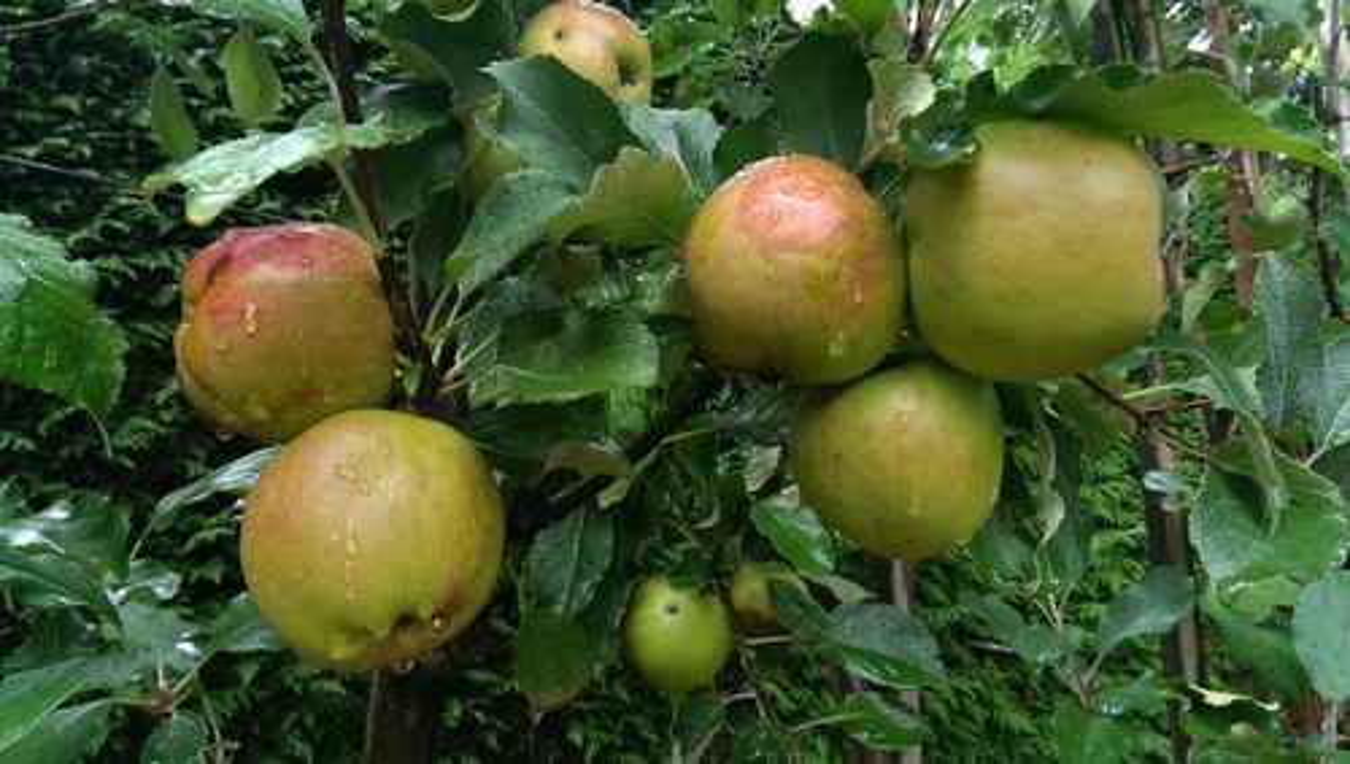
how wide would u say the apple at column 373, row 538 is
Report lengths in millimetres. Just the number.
75
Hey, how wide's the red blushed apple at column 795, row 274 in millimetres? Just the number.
69
